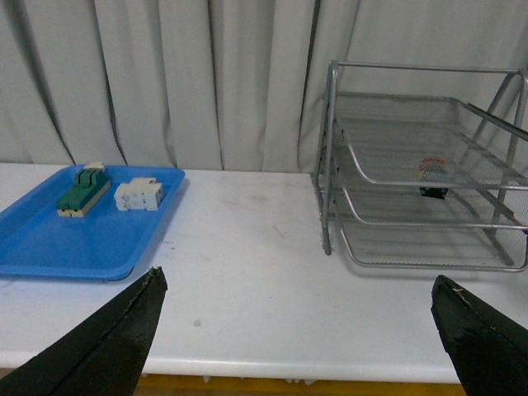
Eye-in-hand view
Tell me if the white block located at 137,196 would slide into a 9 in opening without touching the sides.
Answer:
Yes
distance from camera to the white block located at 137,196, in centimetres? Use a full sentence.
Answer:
From where the picture was taken, the white block located at 137,196 is about 60.5 cm away.
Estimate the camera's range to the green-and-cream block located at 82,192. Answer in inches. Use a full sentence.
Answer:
Looking through the camera, the green-and-cream block located at 82,192 is about 24.1 in away.
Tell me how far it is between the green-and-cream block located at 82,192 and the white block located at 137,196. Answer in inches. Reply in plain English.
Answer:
Straight-line distance, the green-and-cream block located at 82,192 to the white block located at 137,196: 4.2 in.
